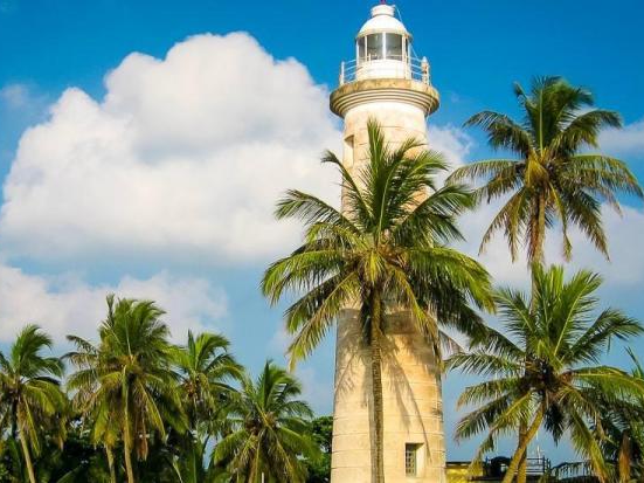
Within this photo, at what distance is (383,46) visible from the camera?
37687 mm

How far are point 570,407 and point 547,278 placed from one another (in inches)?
147

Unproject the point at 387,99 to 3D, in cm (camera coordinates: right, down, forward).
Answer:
(212, -460, 3675)

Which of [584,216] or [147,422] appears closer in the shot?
[584,216]

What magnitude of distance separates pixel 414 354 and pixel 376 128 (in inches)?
283

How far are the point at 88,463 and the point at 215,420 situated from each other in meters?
11.4

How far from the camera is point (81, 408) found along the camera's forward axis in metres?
47.1

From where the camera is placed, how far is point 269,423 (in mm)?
46426

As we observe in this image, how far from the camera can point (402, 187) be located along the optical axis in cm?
3125

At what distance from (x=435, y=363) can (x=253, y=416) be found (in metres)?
13.9

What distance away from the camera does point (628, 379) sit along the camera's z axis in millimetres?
30669

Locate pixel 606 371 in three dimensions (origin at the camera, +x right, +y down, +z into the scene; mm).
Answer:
(7760, 3553, 31346)

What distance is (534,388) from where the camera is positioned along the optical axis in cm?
3184

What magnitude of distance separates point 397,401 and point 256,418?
13732mm

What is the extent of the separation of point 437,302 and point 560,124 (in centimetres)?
734

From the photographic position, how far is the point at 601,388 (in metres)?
31.6

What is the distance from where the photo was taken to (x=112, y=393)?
45535 millimetres

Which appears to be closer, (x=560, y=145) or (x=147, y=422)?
(x=560, y=145)

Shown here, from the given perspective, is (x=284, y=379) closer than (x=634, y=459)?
No

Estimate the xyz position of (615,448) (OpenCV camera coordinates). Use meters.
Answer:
(9.17, 6.48, 35.87)

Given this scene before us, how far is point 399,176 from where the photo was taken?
102ft
